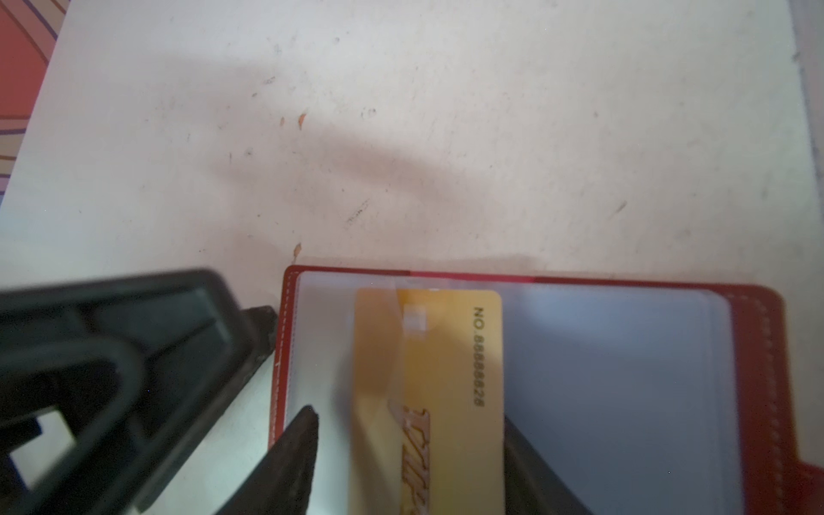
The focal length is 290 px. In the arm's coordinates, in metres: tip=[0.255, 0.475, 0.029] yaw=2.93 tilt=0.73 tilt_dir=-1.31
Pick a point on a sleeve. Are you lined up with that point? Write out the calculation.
Sleeve: at (321, 348)
Spot straight below the gripper: (392, 421)
Offset right in the image ≈ -0.039 m
Offset up in the image ≈ 0.018 m
Image right, in the arm's axes = (cos(yaw), sin(yaw)) = (cos(2.93), sin(2.93)) = (-0.978, 0.210)
Image up, in the arm's axes = (-sin(yaw), cos(yaw)) = (-0.210, -0.978)
Move = offset right × image right + offset up × image up = -0.039 × (-0.978, 0.210) + 0.018 × (-0.210, -0.978) = (0.034, -0.026) m
Goal = tip + move = (0.255, 0.475) + (0.034, -0.026) = (0.289, 0.449) m
Length of the move = √(0.034² + (-0.026)²) = 0.043 m
Lined up (within 0.02 m)? 0.043 ≥ 0.02, so no
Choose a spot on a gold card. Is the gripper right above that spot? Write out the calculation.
Gold card: at (449, 356)
Spot straight below the gripper: (392, 421)
Offset right in the image ≈ 0.022 m
Offset up in the image ≈ 0.021 m
Image right, in the arm's axes = (cos(yaw), sin(yaw)) = (cos(2.93), sin(2.93)) = (-0.978, 0.210)
Image up, in the arm's axes = (-sin(yaw), cos(yaw)) = (-0.210, -0.978)
Move = offset right × image right + offset up × image up = 0.022 × (-0.978, 0.210) + 0.021 × (-0.210, -0.978) = (-0.026, -0.016) m
Goal = tip + move = (0.255, 0.475) + (-0.026, -0.016) = (0.229, 0.459) m
Length of the move = √((-0.026)² + (-0.016)²) = 0.031 m
Lined up (within 0.02 m)? 0.031 ≥ 0.02, so no
